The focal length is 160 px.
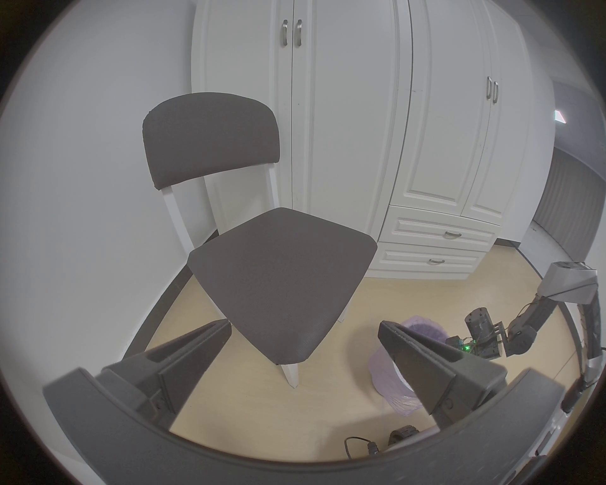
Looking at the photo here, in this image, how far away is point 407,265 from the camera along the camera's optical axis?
2.610 feet

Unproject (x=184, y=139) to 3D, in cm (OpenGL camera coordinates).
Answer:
(-25.6, 22.3, -27.0)

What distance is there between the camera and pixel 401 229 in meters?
0.670

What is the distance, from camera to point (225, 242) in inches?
15.69

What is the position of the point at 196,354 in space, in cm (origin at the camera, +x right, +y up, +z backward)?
(-4.8, -5.1, -5.7)

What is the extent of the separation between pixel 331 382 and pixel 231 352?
15.76 inches

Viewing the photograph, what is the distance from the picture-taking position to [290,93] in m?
0.425

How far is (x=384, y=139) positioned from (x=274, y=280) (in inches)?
22.75

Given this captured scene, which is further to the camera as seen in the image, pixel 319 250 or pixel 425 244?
pixel 425 244

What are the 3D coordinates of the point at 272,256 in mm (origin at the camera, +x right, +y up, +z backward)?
(-66, -30, -361)

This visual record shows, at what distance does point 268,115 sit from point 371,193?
46.0cm

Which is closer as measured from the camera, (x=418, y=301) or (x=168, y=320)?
(x=168, y=320)

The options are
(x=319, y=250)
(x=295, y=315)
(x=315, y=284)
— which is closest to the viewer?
(x=295, y=315)

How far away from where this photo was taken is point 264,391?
440 mm

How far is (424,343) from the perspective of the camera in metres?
0.056

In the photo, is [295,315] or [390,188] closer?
[295,315]

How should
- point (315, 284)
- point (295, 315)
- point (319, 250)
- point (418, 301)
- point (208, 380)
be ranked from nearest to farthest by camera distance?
point (295, 315)
point (315, 284)
point (319, 250)
point (208, 380)
point (418, 301)

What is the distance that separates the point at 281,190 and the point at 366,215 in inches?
14.45

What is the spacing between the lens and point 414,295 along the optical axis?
2.531 ft

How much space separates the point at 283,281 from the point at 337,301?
0.105 meters

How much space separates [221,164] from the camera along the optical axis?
0.365m

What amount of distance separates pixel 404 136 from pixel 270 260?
60.7 cm

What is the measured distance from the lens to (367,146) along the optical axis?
0.502 metres
